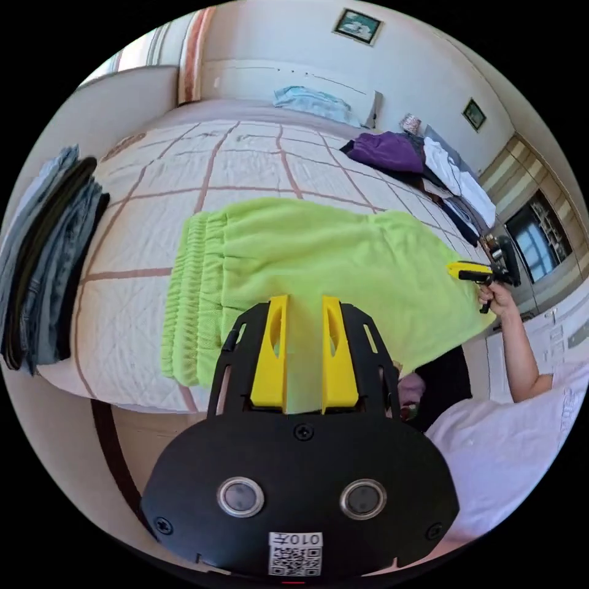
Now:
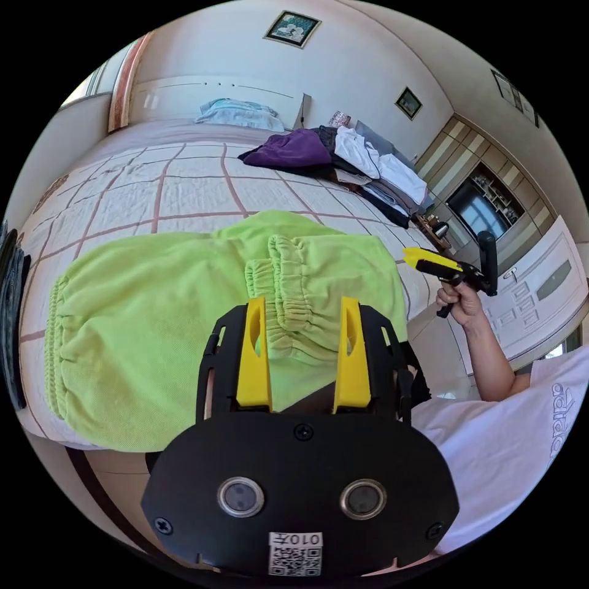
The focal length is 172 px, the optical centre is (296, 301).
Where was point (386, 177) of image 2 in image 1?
[465, 196]
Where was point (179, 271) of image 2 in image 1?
[352, 245]
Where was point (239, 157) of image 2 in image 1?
[341, 150]
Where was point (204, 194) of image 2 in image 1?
[331, 179]
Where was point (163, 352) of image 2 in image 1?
hidden
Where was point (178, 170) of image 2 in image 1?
[293, 149]
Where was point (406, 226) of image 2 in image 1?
[475, 245]
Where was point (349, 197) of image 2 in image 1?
[433, 207]
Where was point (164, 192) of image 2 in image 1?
[292, 167]
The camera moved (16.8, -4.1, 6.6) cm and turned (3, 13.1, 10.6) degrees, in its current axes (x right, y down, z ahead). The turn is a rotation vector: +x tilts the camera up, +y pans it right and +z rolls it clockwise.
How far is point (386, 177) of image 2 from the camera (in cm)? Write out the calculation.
Same point in image 1: (465, 196)
Lens distortion: too large to triangulate
Estimated depth ≈ 61.6 cm
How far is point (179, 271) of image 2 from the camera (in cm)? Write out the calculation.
Same point in image 1: (352, 245)
Lens distortion: too large to triangulate
Estimated depth ≈ 19.9 cm
